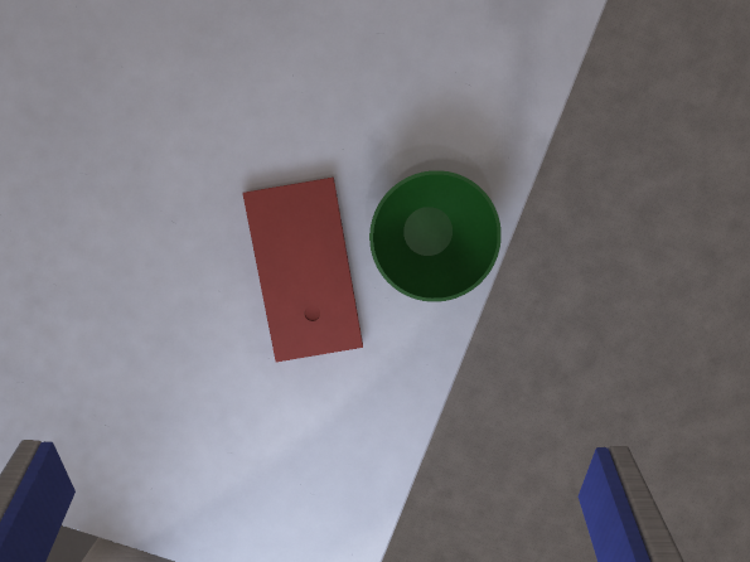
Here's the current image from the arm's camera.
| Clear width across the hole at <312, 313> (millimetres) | 13 |
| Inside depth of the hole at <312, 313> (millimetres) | 4 |
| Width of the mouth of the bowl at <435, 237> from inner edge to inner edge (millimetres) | 92 |
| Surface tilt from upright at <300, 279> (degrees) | 90 |
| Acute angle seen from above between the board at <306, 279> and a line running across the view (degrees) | 81 |
